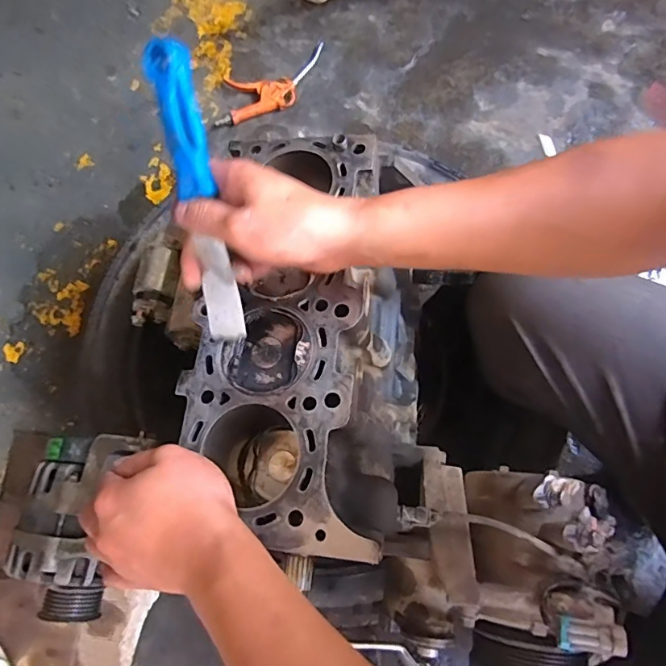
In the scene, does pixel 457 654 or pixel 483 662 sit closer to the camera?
pixel 483 662

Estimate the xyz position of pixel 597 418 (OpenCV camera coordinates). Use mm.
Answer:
(253, 81, 451)

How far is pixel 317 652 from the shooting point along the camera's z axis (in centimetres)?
23.2

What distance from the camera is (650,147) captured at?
0.285 meters

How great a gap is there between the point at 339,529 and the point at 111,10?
103.5 cm

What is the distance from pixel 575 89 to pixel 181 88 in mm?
792

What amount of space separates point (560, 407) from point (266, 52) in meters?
0.795

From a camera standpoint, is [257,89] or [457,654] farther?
[257,89]

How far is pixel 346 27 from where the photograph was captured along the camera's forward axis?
2.906 feet

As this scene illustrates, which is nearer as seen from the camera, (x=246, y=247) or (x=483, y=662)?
(x=246, y=247)

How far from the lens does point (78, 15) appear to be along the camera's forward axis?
2.921 feet

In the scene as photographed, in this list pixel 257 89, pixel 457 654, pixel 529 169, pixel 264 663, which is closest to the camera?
pixel 264 663

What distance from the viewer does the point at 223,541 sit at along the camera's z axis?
0.286 m

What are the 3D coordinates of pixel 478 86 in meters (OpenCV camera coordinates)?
(0.259, -0.439, 0.843)

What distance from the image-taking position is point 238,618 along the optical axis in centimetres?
25.3

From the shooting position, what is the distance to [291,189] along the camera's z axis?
0.318 m

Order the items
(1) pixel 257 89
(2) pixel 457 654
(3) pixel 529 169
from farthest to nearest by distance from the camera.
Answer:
1. (1) pixel 257 89
2. (2) pixel 457 654
3. (3) pixel 529 169

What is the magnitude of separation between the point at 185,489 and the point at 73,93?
0.868m

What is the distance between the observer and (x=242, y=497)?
426 mm

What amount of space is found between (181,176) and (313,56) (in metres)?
0.655

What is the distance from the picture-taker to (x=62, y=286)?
78.6cm

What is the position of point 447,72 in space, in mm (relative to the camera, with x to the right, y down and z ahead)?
(205, -465, 843)

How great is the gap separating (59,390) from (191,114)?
1.929 feet
